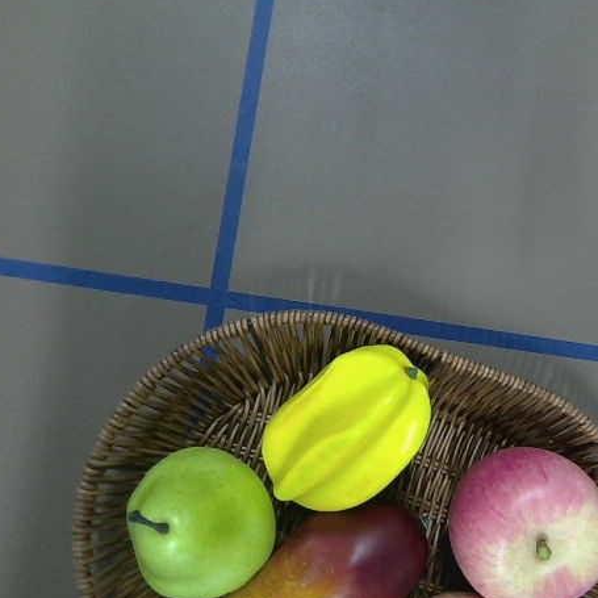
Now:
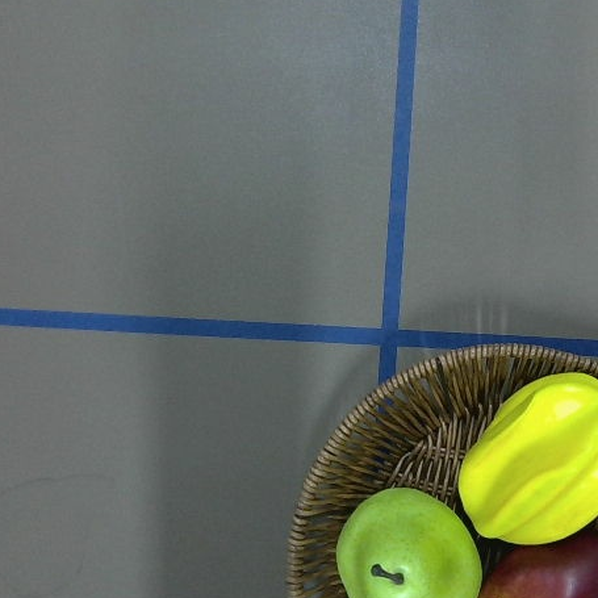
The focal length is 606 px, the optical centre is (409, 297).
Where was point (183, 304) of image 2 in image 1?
[2, 244]
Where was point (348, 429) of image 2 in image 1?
[151, 382]
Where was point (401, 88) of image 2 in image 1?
[253, 50]
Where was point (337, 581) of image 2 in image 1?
[127, 537]
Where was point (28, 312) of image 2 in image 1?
out of view
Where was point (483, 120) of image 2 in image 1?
[333, 92]
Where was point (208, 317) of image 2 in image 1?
[28, 260]
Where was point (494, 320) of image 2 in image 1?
[326, 291]
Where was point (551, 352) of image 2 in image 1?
[364, 323]
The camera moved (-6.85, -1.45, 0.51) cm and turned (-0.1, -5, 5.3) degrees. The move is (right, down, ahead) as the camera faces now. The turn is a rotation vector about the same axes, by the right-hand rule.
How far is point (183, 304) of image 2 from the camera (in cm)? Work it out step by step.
Match in image 1: (2, 244)
Lens distortion: small
With the camera's turn undone = (2, 244) rotated by (0.1, 5, -5.3) degrees = (72, 279)
Disparity in x = 72 - 183 = -111 px
Pixels from centre = 72 - 409 = -337 px
Depth = (focal length * move right - pixels from centre * move ahead) / disparity = (606 * (-6.85) - (-337) * 0.51) / (-111) = (-4151.1 - (-171.87)) / (-111) = -3979.23 / (-111) = 35.8 cm
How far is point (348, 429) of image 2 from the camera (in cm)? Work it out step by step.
Match in image 1: (151, 382)
Lens distortion: small
With the camera's turn undone = (151, 382) rotated by (0.1, 5, -5.3) degrees = (220, 399)
Disparity in x = 220 - 348 = -128 px
Pixels from centre = 220 - 409 = -189 px
Depth = (focal length * move right - pixels from centre * move ahead) / disparity = (606 * (-6.85) - (-189) * 0.51) / (-128) = (-4151.1 - (-96.39)) / (-128) = -4054.71 / (-128) = 31.7 cm
